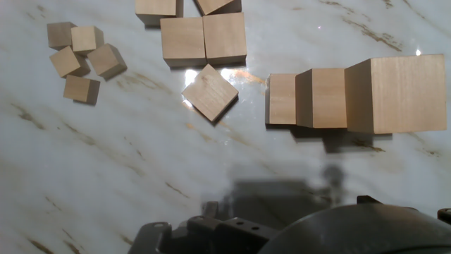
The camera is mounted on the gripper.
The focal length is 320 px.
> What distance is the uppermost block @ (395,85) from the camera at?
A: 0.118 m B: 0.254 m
B: 0.254 m
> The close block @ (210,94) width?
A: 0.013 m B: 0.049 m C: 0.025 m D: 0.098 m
B: 0.049 m
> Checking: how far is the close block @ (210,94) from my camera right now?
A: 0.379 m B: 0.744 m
A: 0.379 m
